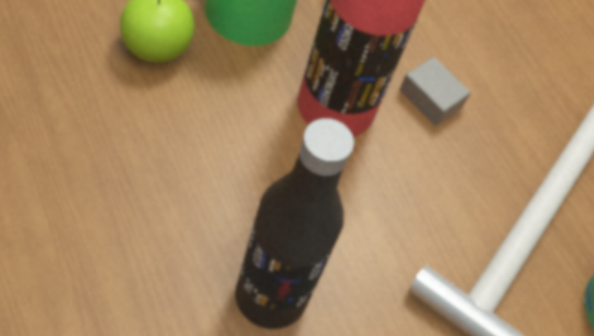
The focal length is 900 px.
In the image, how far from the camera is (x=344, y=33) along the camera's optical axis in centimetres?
71.2

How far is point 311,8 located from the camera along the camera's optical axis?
0.904m

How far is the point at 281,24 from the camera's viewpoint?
85.5 cm

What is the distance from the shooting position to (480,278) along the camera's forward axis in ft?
2.479

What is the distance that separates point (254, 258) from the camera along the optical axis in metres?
0.647

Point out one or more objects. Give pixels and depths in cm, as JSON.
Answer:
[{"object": "bottle", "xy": [294, 230], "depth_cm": 59.3}, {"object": "hammer", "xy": [516, 249], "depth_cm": 76.7}]

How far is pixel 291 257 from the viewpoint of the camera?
2.005ft

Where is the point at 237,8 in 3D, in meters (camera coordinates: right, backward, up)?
(-0.054, -0.823, 0.146)

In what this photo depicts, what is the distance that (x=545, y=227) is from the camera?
792 millimetres

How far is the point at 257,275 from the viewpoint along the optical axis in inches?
25.85
